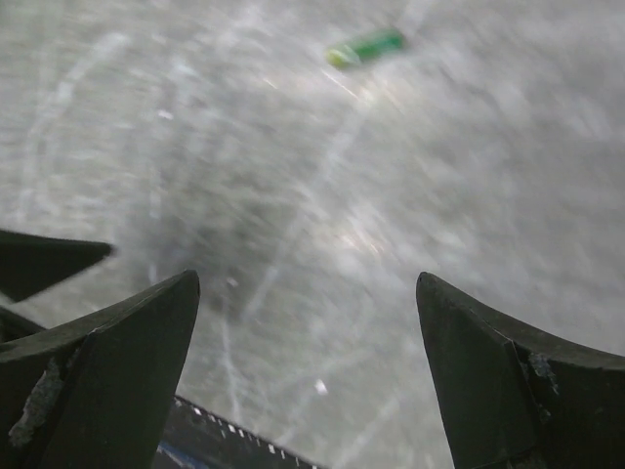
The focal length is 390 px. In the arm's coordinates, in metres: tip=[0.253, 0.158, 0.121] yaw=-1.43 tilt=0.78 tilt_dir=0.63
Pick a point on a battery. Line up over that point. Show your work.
Battery: pixel (353, 53)
Spot straight below the gripper: (387, 229)
Error right in the picture ~ -0.024 m
Error up in the picture ~ 0.108 m
Picture right, in the arm's axes = (cos(yaw), sin(yaw)) = (cos(-1.43), sin(-1.43)) = (0.140, -0.990)
Picture up, in the arm's axes = (-sin(yaw), cos(yaw)) = (0.990, 0.140)
Move = error right * picture right + error up * picture up = -0.024 * (0.140, -0.990) + 0.108 * (0.990, 0.140) = (0.104, 0.039) m
New position = tip + move = (0.253, 0.158) + (0.104, 0.039) = (0.357, 0.197) m
Distance to move = sqrt(0.104**2 + 0.039**2) = 0.111 m
Lined up to begin with (within 0.02 m)? 0.111 >= 0.02, so no
